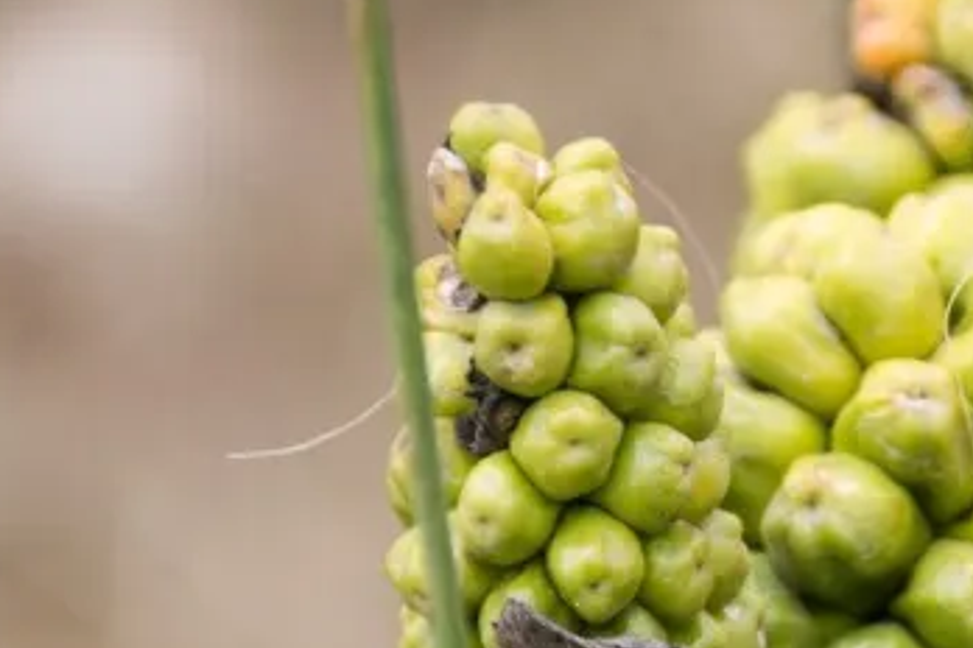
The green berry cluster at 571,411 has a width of 3 cm.
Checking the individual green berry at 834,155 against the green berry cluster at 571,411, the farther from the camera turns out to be the individual green berry.
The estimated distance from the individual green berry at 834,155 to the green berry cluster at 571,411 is 6 cm.
